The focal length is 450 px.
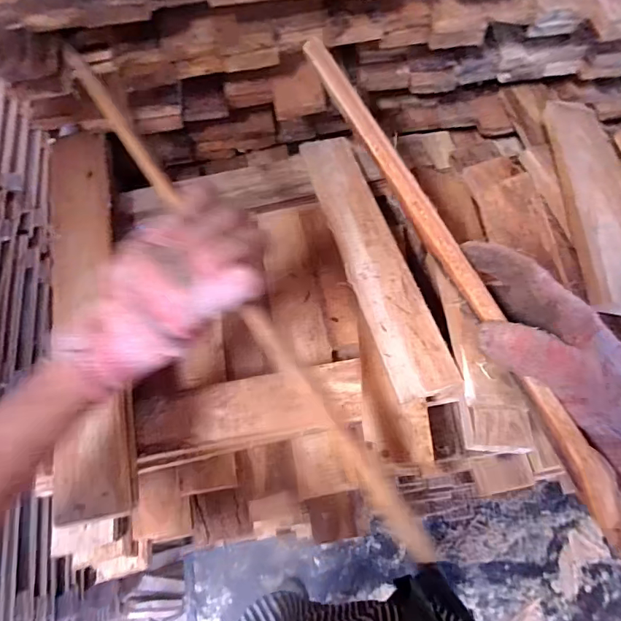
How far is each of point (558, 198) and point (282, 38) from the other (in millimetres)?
382

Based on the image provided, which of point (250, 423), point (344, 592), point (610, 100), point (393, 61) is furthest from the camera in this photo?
point (344, 592)

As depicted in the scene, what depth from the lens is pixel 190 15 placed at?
1.754 ft

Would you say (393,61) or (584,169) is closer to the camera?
(584,169)

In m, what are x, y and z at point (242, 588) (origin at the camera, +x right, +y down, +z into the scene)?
(-0.180, 0.738, 1.192)

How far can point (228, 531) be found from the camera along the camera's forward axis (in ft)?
1.570

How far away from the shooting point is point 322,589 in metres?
1.170

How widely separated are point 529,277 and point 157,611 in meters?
1.644

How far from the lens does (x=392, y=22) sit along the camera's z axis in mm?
531

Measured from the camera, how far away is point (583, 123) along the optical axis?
57.3 cm

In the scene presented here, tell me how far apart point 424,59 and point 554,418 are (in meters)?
0.539

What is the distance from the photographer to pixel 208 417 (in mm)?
472

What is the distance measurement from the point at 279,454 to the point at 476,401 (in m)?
0.215

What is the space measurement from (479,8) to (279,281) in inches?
16.13

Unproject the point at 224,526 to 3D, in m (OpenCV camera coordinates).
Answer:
(-0.092, 0.231, 0.479)

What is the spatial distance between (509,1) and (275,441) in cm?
58.9

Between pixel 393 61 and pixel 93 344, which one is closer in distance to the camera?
pixel 93 344

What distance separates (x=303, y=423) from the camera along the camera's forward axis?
0.469 m

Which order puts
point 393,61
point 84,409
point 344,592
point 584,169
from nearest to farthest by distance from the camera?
1. point 84,409
2. point 584,169
3. point 393,61
4. point 344,592

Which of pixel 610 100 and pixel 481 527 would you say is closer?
pixel 610 100

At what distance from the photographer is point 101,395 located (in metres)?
0.317

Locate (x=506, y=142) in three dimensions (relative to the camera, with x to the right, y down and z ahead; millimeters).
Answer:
(315, -270, 721)

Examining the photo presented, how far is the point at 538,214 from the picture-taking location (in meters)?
0.499
